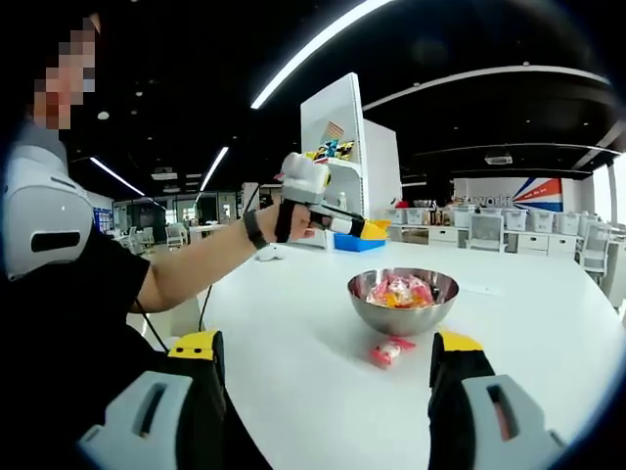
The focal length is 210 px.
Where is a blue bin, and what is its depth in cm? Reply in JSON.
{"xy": [344, 242], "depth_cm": 113.1}
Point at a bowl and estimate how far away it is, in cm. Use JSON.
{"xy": [396, 322], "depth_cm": 25.9}
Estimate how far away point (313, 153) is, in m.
1.406
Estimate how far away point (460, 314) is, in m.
0.341
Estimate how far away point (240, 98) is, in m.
2.503
